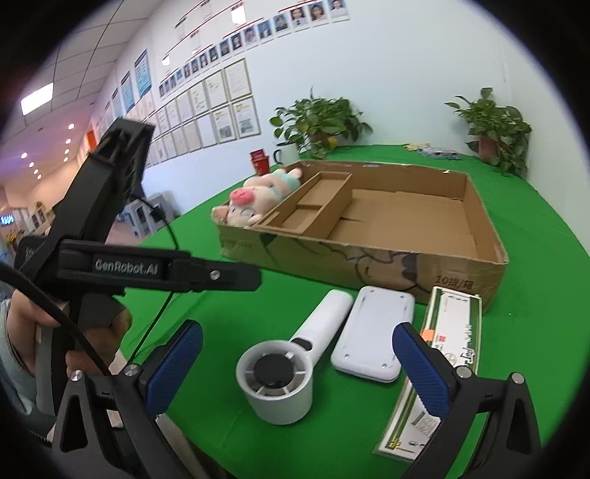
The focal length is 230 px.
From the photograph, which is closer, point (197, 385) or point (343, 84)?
point (197, 385)

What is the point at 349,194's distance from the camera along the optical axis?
46.5 centimetres

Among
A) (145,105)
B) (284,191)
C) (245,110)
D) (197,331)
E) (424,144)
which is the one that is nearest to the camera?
(197,331)

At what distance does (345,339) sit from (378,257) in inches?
3.72

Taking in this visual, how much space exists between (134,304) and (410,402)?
422 millimetres

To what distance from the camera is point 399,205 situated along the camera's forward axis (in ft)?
1.452

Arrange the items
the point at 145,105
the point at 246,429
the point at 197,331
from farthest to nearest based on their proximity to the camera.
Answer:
the point at 145,105, the point at 246,429, the point at 197,331

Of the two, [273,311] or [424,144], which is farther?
[424,144]

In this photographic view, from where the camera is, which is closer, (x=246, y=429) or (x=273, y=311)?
(x=246, y=429)

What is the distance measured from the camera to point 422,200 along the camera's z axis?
444 millimetres

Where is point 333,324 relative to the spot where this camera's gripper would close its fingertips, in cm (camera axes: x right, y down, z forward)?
(3.4, 3.2, 8.5)

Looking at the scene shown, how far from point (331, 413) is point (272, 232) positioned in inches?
8.79

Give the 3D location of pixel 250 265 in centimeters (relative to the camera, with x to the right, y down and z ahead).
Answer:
(-3.2, 0.7, 15.3)

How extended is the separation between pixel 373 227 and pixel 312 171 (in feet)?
0.933

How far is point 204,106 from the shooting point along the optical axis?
4.950 feet

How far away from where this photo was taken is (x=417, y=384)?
0.250 ft

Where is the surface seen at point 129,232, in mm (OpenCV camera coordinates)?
(-2599, -361, 2812)

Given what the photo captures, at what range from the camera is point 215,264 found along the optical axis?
0.438 feet

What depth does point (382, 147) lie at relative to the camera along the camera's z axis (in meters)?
1.056

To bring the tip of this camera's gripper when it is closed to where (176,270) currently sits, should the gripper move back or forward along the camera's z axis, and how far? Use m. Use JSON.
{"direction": "back", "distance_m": 0.032}

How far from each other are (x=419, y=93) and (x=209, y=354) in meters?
1.338

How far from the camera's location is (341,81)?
38.63 inches

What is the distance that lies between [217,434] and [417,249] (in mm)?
354

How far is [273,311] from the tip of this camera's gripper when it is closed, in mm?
154

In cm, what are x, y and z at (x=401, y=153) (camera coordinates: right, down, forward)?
(47.8, -46.5, 88.4)

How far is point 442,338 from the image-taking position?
164 mm

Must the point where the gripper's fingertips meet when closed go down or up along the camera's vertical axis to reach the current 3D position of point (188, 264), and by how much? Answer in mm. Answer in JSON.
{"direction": "up", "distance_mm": 32}
